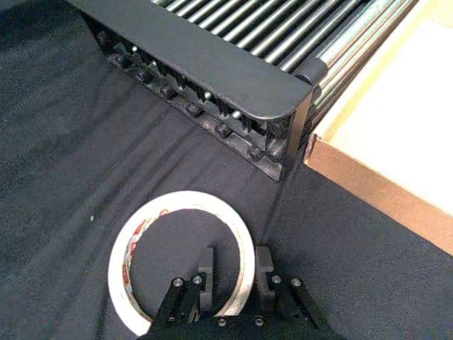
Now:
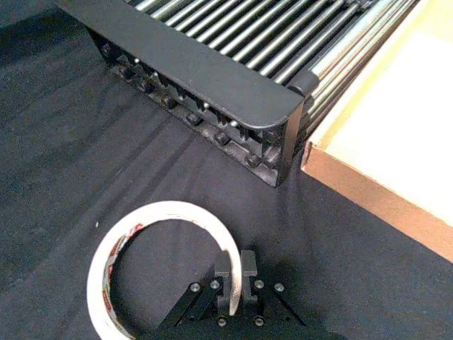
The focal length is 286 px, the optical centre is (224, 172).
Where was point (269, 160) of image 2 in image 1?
[273, 153]
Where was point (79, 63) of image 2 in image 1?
[75, 51]
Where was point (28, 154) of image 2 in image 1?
[21, 145]
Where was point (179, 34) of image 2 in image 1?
[180, 20]
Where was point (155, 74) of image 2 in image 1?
[153, 63]
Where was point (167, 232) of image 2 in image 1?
[166, 227]
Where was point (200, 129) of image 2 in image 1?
[201, 120]
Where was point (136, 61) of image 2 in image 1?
[134, 49]
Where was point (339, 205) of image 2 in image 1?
[344, 200]
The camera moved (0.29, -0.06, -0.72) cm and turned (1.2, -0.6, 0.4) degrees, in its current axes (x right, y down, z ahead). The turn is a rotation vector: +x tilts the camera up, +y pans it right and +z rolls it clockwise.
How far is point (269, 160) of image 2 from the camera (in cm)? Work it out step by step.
Match in image 1: (273, 153)
Lens distortion: small
Without the rotation = (273, 153) rotated by (-1.2, 0.6, -0.4) degrees = (276, 159)
Disparity in x = 276 - 269 = 7 px, too small to triangulate
Depth ≈ 18.2 cm
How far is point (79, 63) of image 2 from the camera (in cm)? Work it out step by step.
Match in image 1: (75, 51)
Lens distortion: small
Without the rotation = (75, 51) rotated by (-1.2, 0.6, -0.4) degrees = (79, 60)
Disparity in y = 60 - 63 = -3 px, too small to triangulate
Depth ≈ 31.4 cm
